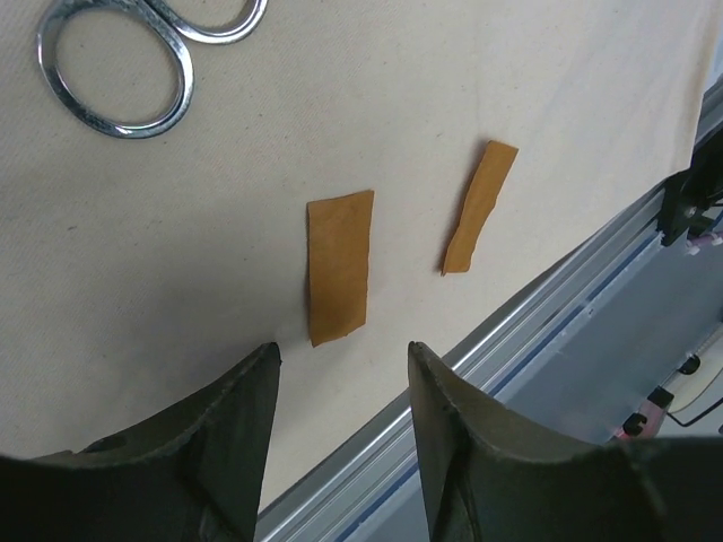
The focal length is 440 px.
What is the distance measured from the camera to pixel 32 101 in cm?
8.3

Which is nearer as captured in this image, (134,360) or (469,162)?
(134,360)

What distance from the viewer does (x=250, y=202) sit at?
0.121m

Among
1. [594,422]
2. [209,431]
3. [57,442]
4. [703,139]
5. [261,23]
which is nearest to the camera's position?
[209,431]

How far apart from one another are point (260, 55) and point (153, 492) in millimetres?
93

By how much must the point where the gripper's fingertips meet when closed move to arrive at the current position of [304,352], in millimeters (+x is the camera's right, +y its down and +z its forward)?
(-16, 5, 15)

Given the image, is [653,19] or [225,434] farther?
[653,19]

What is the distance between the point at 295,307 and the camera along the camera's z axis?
0.492ft

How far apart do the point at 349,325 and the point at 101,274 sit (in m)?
0.088

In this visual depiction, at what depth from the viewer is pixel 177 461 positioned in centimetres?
6.4

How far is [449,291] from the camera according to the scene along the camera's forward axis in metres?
0.201

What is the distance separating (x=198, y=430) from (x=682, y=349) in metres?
0.772

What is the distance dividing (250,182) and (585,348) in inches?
13.37

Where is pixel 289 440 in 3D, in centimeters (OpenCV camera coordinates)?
(-3.3, 7.0, 18.6)

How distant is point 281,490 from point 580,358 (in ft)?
0.920

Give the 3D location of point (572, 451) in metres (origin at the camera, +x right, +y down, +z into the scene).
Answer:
(0.030, 0.026, 0.064)

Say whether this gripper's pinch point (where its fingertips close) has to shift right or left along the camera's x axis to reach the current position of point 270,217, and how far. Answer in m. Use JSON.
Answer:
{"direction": "left", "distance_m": 0.020}

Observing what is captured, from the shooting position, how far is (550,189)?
0.686 feet

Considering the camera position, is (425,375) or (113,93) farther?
(425,375)

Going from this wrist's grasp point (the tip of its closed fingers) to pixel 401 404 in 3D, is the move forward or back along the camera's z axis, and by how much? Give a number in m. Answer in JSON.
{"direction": "forward", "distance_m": 0.080}

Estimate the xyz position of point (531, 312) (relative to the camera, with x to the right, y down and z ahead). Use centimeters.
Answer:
(10.0, 2.3, 27.1)

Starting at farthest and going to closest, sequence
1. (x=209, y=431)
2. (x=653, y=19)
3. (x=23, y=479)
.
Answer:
1. (x=653, y=19)
2. (x=209, y=431)
3. (x=23, y=479)

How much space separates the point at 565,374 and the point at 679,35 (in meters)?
0.256

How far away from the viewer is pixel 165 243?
0.368 feet

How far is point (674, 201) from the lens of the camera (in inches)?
12.27

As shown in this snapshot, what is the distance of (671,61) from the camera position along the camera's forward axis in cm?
21.7

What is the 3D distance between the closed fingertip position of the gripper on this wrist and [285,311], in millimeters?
23
